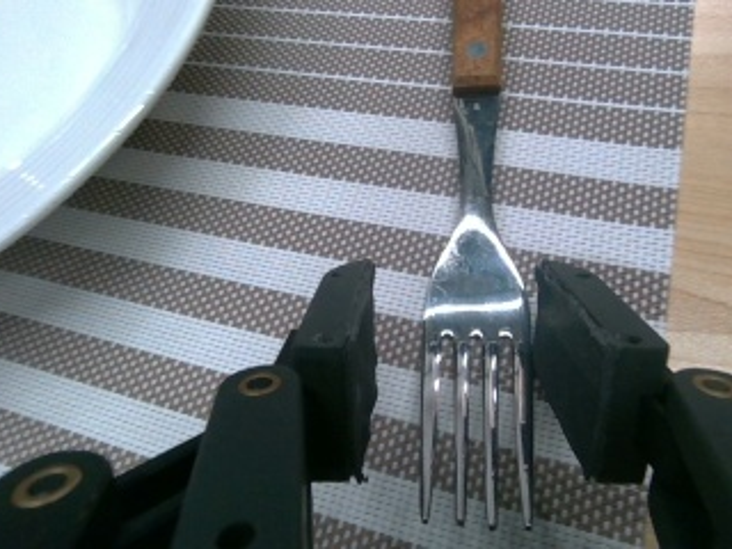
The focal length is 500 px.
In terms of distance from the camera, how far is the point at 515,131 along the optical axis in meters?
0.129

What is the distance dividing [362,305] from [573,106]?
0.088 metres

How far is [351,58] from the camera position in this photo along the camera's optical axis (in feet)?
0.499

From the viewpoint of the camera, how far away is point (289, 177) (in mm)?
141

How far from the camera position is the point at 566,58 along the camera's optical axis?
13.4cm

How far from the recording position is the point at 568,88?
0.428 ft

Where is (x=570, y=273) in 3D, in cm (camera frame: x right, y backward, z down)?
(3.7, -8.6, 0.0)

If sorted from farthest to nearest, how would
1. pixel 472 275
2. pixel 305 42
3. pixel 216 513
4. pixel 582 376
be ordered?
pixel 305 42 > pixel 472 275 > pixel 582 376 > pixel 216 513

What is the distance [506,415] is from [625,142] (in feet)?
0.256

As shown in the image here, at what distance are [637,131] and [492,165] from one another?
0.124 feet

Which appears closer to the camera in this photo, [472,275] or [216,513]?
[216,513]

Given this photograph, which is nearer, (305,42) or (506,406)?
(506,406)

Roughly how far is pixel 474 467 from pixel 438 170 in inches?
2.92

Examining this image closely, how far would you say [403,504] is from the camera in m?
0.103

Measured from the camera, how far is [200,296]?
5.24 inches

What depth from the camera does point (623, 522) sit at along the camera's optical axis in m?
0.092

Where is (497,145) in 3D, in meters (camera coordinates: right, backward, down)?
(0.035, -0.129, -0.034)
